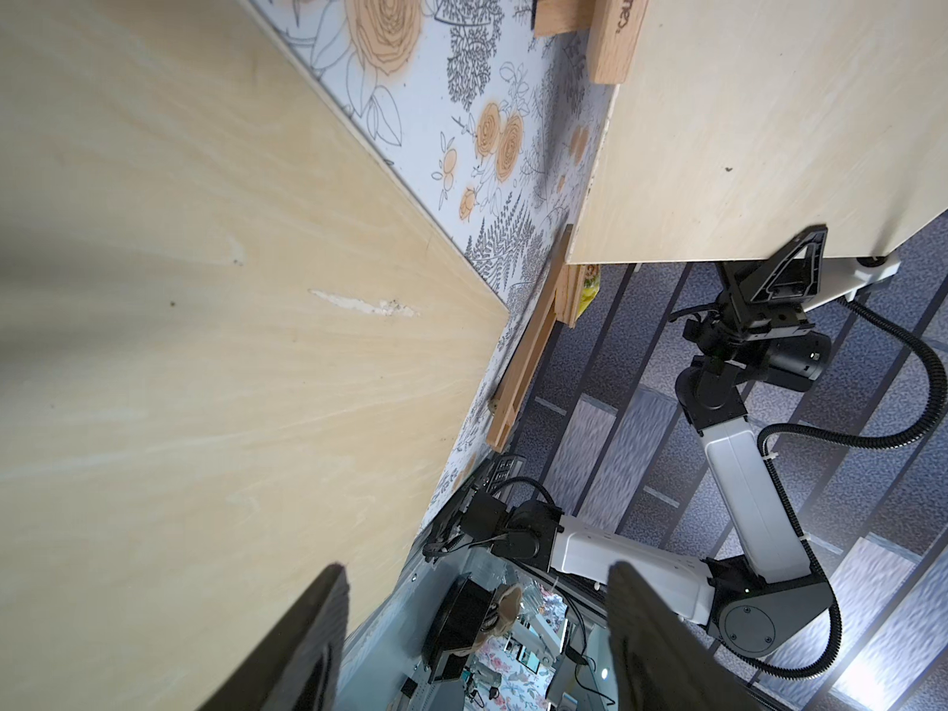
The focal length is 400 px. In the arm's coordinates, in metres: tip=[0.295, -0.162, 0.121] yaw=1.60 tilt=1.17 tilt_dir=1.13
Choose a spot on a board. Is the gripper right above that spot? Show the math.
Board: at (201, 329)
Spot straight below the gripper: (199, 426)
Error right in the picture ≈ 0.016 m
Error up in the picture ≈ 0.026 m
Picture right, in the arm's axes = (cos(yaw), sin(yaw)) = (cos(1.60), sin(1.60)) = (-0.029, 1.000)
Picture up, in the arm's axes = (-sin(yaw), cos(yaw)) = (-1.000, -0.029)
Move = error right × picture right + error up × picture up = 0.016 × (-0.029, 1.000) + 0.026 × (-1.000, -0.029) = (-0.026, 0.015) m
Goal = tip + move = (0.295, -0.162) + (-0.026, 0.015) = (0.269, -0.147) m
Distance to move = √((-0.026)² + 0.015²) = 0.030 m
Lined up (within 0.02 m)? 0.030 ≥ 0.02, so no
